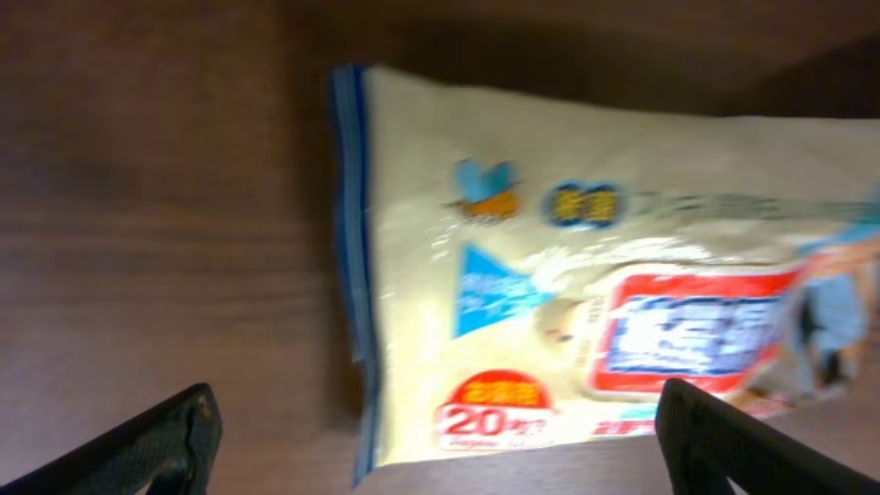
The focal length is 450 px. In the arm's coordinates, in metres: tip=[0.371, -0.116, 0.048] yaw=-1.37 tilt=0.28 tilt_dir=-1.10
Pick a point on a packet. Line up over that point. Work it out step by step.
Packet: pixel (594, 252)
Spot straight below the gripper: (409, 337)
Gap right in the image ≈ 0.049 m
Gap up in the image ≈ 0.022 m
Image right, in the arm's axes = (cos(yaw), sin(yaw)) = (cos(-1.37), sin(-1.37)) = (0.199, -0.980)
Image up, in the arm's axes = (-sin(yaw), cos(yaw)) = (0.980, 0.199)
Move = gap right × image right + gap up × image up = 0.049 × (0.199, -0.980) + 0.022 × (0.980, 0.199) = (0.031, -0.044) m
Goal = tip + move = (0.371, -0.116) + (0.031, -0.044) = (0.402, -0.160) m
Distance to move = √(0.031² + (-0.044)²) = 0.054 m
Lined up already (within 0.02 m)? 0.054 ≥ 0.02, so no
